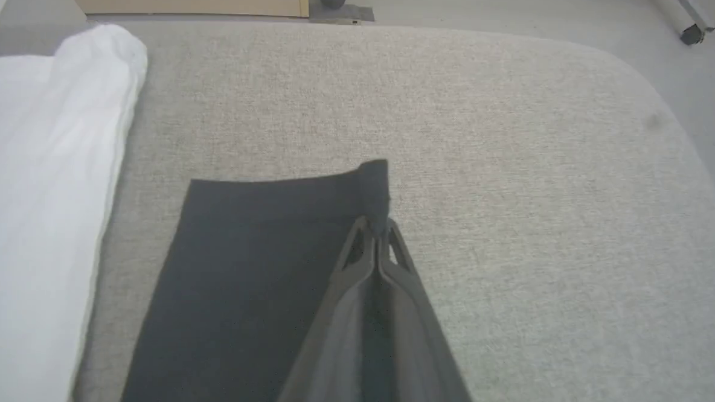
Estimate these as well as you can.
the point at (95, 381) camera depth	0.109 meters
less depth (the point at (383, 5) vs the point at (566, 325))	the point at (566, 325)
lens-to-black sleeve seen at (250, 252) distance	0.141 meters
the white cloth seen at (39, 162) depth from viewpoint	0.136 meters
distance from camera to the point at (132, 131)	0.153 meters
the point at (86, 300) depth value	0.116 meters
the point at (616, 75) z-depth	0.239 meters
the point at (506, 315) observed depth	0.140 meters
